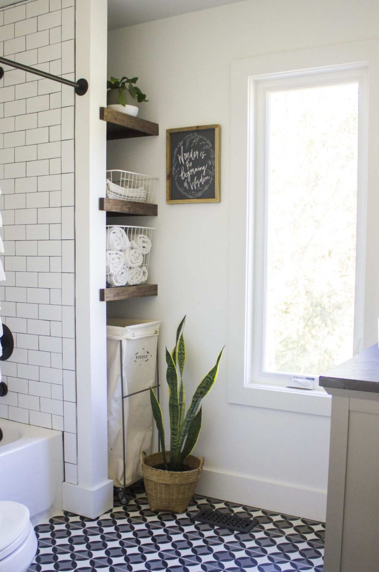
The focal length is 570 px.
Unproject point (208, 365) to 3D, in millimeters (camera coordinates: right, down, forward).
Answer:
(98, 419, 2981)

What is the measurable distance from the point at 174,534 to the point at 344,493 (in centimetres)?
124

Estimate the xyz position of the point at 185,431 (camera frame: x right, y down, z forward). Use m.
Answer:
(-0.02, 0.72, 2.78)

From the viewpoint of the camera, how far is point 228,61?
2.85 meters

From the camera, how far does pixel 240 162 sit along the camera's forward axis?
2.82 meters

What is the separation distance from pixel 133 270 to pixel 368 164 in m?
1.25

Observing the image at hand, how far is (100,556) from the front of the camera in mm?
2359

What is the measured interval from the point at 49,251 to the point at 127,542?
4.56ft

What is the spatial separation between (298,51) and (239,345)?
4.75ft

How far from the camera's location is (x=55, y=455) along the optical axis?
2737 mm

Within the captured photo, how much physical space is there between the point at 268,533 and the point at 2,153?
227 cm

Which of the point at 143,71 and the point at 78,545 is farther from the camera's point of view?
the point at 143,71

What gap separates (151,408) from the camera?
3076mm

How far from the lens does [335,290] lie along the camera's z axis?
2.72 m

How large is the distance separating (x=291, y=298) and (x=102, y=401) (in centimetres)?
106

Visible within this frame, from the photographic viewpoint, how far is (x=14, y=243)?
2.89 metres

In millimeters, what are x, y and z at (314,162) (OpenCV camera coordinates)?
(608, -599, 2753)

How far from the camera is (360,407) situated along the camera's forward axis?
60.3 inches

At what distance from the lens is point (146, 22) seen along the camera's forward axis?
3070 mm
